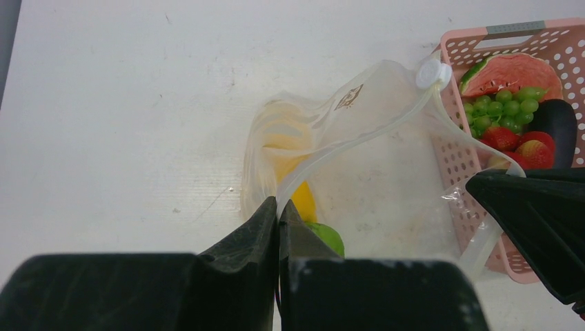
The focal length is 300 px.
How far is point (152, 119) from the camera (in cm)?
39.3
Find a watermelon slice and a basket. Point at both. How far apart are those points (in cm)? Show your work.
Watermelon slice: at (506, 72), depth ≈ 40.5 cm
Basket: at (555, 41), depth ≈ 40.3 cm
Offset across the image ≈ 7.7 cm
Depth offset = 40.5 - 40.3 = 0.2 cm
Distance = √(offset across the image² + depth offset²) = √(7.7² + 0.2²) = 7.7 cm
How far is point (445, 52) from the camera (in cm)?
35.1
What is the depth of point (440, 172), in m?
0.410
